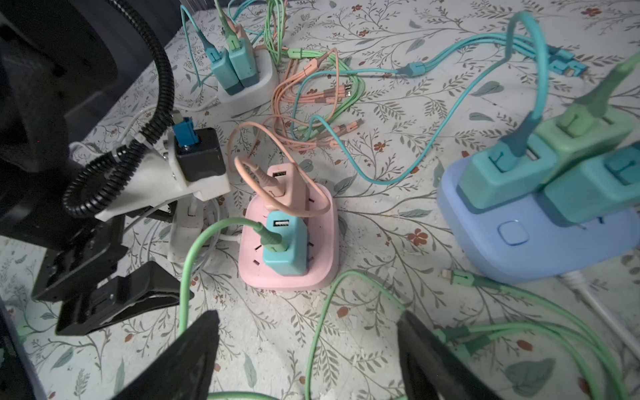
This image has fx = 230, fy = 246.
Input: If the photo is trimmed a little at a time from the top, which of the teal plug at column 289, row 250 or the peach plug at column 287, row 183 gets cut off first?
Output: the peach plug
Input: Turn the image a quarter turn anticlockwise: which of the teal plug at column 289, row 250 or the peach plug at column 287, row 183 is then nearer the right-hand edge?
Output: the teal plug
